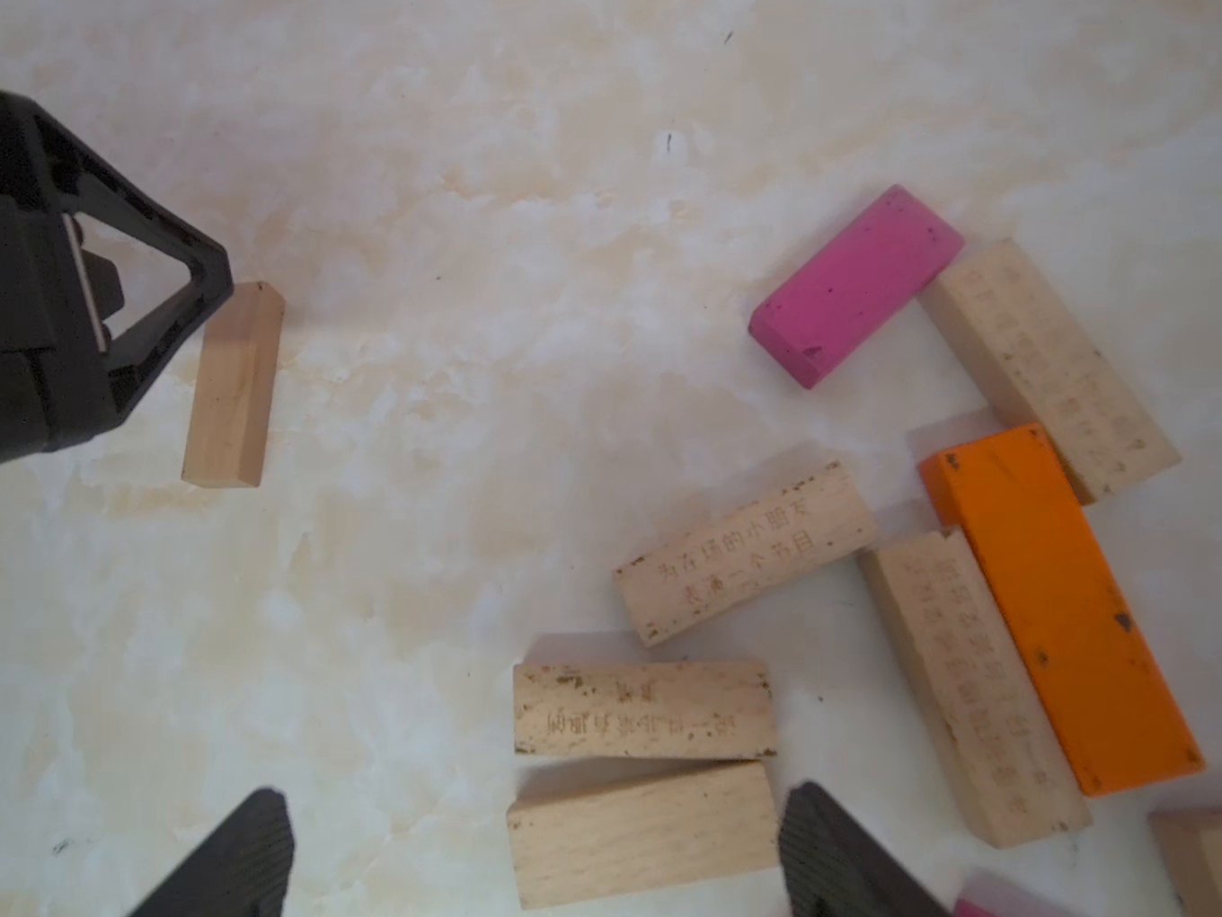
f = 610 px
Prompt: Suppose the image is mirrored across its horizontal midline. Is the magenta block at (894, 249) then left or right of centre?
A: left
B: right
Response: B

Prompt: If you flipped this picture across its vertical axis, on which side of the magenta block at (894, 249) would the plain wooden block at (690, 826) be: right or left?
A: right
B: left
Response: A

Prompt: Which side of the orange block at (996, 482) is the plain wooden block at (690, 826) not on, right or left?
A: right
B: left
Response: A

